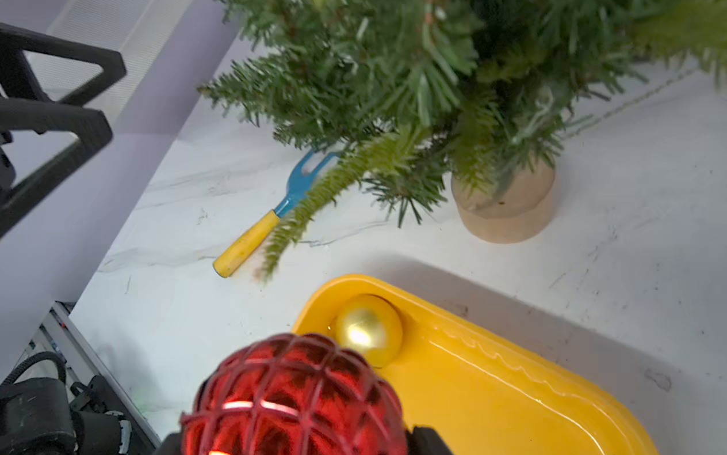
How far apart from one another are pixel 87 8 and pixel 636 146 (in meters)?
0.678

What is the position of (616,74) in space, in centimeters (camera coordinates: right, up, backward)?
(9.6, 5.6, -17.2)

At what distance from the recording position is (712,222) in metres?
0.325

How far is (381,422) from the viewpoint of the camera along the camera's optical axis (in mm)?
80

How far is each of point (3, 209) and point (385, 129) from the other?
7.59 inches

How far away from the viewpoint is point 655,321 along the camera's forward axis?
0.311 meters

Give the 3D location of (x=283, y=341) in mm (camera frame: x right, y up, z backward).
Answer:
(-19, -24, -87)

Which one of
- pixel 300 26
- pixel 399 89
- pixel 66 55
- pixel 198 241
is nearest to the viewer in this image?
pixel 399 89

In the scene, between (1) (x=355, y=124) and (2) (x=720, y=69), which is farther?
(1) (x=355, y=124)

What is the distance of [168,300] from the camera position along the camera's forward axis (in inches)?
19.63

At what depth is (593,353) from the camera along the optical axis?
0.314 m

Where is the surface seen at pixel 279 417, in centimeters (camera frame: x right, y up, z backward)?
(-1.6, -3.4, -7.2)

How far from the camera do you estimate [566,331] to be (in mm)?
327

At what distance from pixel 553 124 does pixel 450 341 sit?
0.693 feet

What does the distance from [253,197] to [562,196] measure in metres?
0.353

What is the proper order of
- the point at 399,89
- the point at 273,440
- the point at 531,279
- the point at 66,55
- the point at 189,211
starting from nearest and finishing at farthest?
1. the point at 273,440
2. the point at 399,89
3. the point at 66,55
4. the point at 531,279
5. the point at 189,211

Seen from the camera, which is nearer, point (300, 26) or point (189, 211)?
point (300, 26)

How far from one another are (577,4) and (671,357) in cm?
24.7

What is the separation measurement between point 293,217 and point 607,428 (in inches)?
9.26

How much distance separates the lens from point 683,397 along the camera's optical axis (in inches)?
11.37

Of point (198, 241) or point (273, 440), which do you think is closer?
point (273, 440)

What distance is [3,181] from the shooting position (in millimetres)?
170

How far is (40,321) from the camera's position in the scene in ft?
1.905
